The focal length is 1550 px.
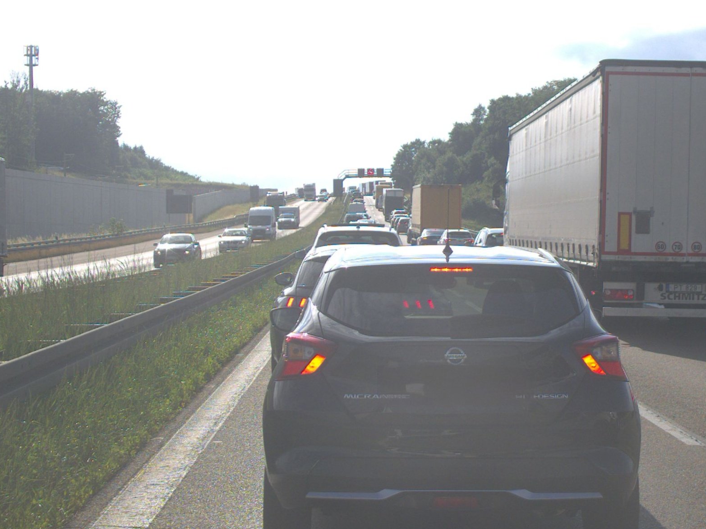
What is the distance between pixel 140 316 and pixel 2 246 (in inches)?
1222

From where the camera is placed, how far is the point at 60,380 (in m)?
10.8

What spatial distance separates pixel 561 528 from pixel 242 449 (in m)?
4.51

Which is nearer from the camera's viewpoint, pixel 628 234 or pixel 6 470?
pixel 6 470

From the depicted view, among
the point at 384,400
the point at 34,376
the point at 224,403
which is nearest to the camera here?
the point at 384,400

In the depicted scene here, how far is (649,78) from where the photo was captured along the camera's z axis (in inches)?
865

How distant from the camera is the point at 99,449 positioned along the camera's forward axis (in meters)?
9.41

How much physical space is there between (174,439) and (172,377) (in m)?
2.56

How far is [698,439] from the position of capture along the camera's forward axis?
457 inches

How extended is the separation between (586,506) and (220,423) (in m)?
6.26

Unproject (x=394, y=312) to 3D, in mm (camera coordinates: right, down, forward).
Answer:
(181, 210, 6738)

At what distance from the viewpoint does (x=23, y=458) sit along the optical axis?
837 cm

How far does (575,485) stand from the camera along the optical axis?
6553mm

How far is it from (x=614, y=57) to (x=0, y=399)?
14518 mm

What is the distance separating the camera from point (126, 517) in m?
8.32

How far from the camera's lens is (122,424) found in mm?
10719

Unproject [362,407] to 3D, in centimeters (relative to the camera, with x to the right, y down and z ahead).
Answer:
(4, 62, 675)

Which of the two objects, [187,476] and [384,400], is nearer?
[384,400]

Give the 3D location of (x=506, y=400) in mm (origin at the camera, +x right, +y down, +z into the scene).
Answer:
(661, 581, 6630)

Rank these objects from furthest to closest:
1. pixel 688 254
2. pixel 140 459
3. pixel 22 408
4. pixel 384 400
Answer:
1. pixel 688 254
2. pixel 140 459
3. pixel 22 408
4. pixel 384 400

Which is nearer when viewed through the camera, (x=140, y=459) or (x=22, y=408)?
(x=22, y=408)

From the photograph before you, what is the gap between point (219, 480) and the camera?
31.9ft

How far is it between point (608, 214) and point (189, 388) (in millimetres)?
9650
